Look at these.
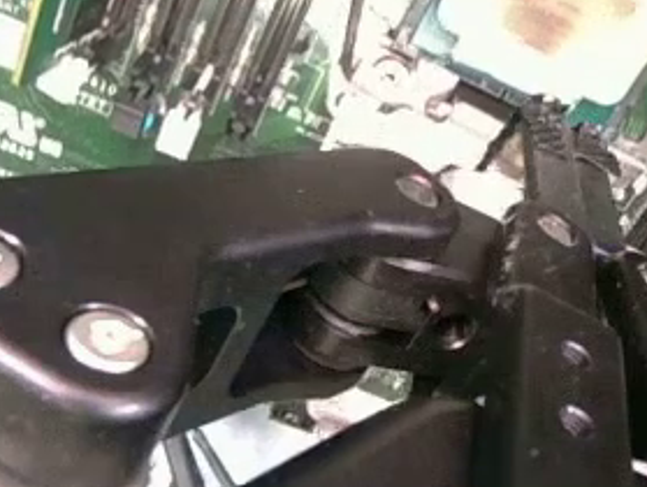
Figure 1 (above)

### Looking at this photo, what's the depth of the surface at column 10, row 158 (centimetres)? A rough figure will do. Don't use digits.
twenty-two centimetres

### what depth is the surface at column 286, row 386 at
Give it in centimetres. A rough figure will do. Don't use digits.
eleven centimetres

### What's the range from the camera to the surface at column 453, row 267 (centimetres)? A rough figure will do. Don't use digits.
eleven centimetres

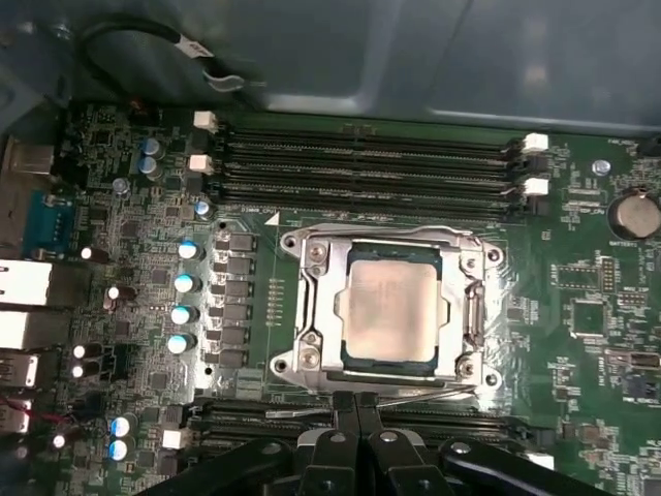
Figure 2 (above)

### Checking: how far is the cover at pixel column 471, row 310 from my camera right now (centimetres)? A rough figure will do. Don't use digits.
eighteen centimetres

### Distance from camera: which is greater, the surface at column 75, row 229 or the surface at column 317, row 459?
the surface at column 75, row 229

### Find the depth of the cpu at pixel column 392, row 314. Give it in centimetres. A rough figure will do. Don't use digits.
eighteen centimetres

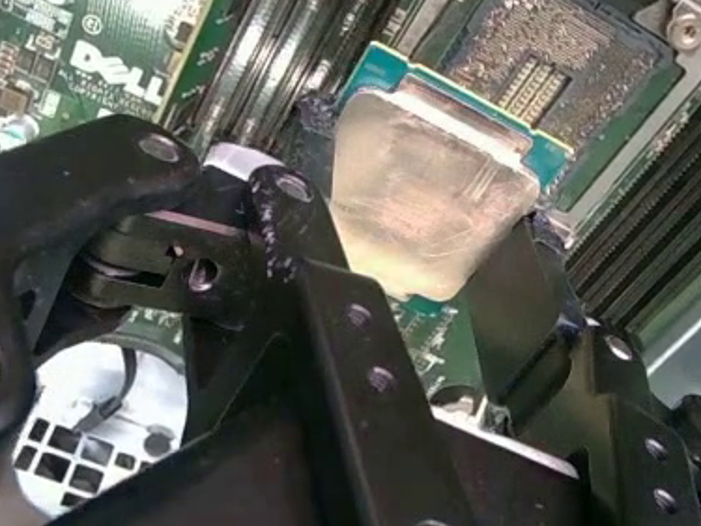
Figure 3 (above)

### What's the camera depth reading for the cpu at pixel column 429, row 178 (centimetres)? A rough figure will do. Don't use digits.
fourteen centimetres

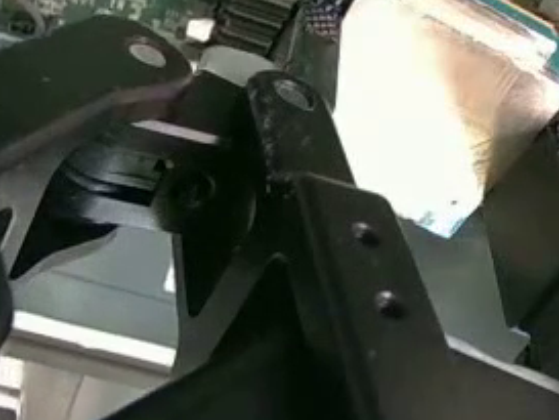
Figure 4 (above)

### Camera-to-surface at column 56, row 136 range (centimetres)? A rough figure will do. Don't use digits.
nine centimetres

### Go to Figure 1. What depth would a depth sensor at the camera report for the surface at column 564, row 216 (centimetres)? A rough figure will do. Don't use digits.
thirteen centimetres

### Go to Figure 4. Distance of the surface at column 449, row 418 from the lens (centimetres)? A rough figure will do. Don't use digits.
seven centimetres

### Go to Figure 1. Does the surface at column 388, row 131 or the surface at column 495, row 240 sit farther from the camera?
the surface at column 388, row 131

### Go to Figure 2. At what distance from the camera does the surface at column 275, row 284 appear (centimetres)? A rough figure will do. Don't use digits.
nineteen centimetres

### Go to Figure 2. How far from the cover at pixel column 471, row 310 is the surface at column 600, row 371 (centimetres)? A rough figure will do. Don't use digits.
seven centimetres

